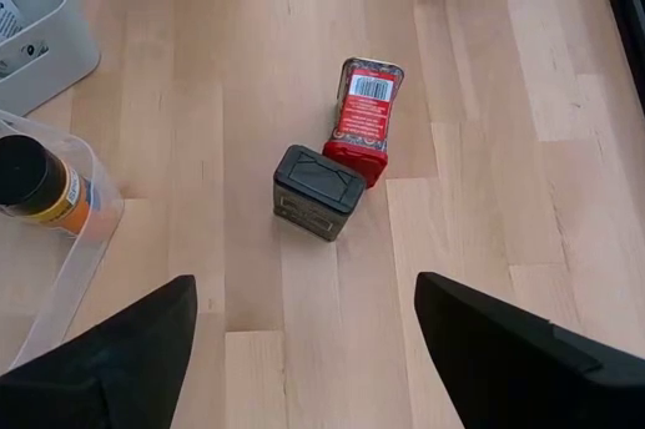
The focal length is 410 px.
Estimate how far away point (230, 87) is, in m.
0.381
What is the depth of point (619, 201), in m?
0.344
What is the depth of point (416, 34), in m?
0.392
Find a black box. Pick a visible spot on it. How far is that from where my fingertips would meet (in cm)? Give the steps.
Where the fingertips would meet: at (305, 292), depth ≈ 10.9 cm
Black box: at (320, 187), depth ≈ 26.8 cm
Forward = object depth − fingertip depth = 26.8 − 10.9 = 15.9 cm
Right of the fingertips ≈ 2.5 cm
Down from the fingertips ≈ -4.2 cm
Total distance = √(forward² + right² + down²) = √(15.9² + 2.5² + (-4.2)²) = 16.6 cm
